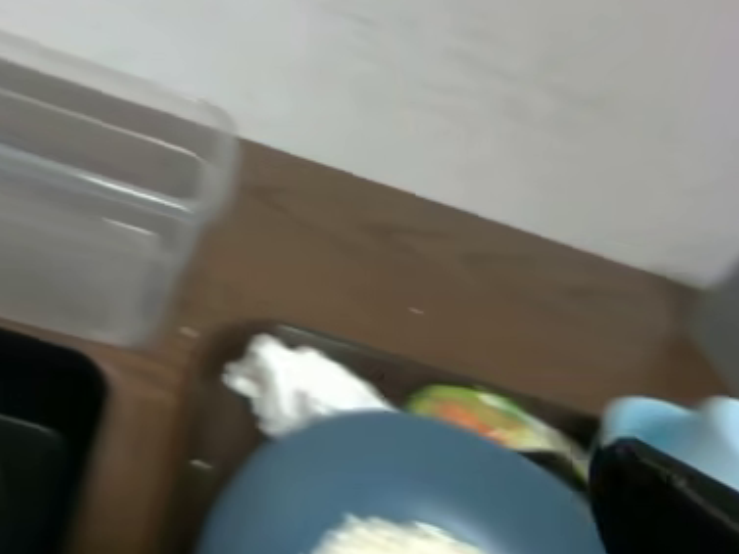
Question: Along the line the hand is pointing, how far ahead of the fingertips does the blue plate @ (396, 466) lie?
Answer: 13.8 centimeters or so.

Question: Find the left/right offset of the blue plate relative to the tips of the gripper.
Answer: About 4.5 centimeters right, I think.

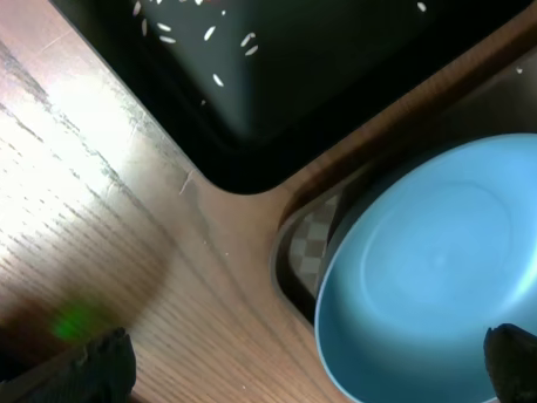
Question: Along the line the hand is pointing, how far ahead of the fingertips does the light-blue bowl @ (481, 247) lie?
Answer: 16.2 centimeters or so.

Question: Find the left/right offset of the light-blue bowl @ (481, 247) relative to the tips of the gripper.
Answer: About 12.4 centimeters right, I think.

